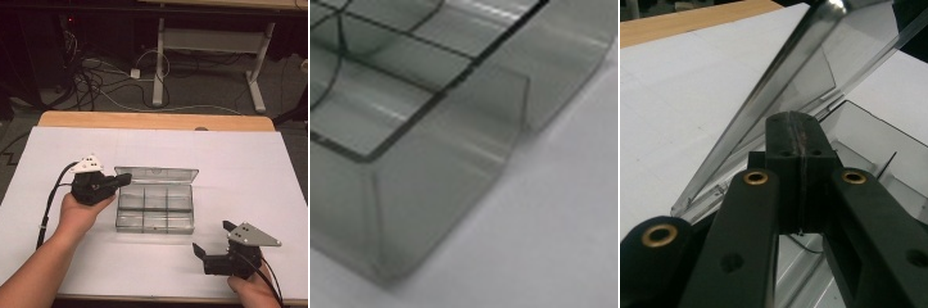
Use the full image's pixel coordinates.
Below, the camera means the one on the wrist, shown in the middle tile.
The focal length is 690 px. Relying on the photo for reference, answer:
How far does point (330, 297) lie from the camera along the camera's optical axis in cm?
15.3

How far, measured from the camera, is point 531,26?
0.158 m

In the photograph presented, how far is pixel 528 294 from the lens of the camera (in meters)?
0.155

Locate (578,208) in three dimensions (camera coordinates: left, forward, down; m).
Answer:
(-0.028, 0.175, 0.014)

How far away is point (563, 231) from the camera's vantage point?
0.169 meters

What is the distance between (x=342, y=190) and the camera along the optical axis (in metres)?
0.129

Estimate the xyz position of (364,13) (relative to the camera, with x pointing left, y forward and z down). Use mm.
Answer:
(30, 204, -41)

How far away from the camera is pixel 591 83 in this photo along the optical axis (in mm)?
213

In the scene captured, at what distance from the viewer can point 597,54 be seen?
0.211 m

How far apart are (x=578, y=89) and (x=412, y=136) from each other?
9.4 cm

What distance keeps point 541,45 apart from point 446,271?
0.191ft

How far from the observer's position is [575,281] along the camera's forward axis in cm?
15.8

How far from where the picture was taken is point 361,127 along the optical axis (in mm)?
192

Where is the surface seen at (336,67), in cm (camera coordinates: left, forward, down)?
(3.7, 19.7, -2.5)
